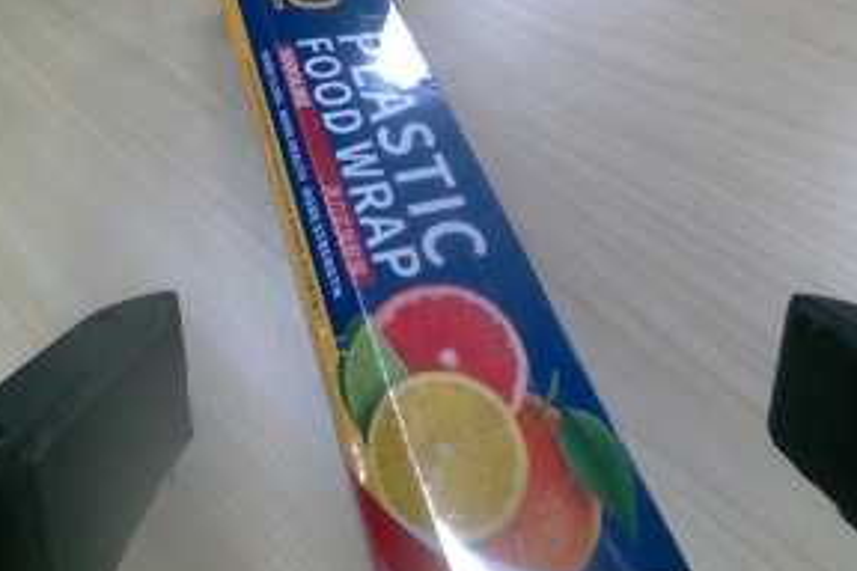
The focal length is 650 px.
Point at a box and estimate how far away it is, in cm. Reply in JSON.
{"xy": [522, 542], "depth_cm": 11.1}
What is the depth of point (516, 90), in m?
0.249
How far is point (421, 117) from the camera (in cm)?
16.6
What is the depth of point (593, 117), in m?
0.240
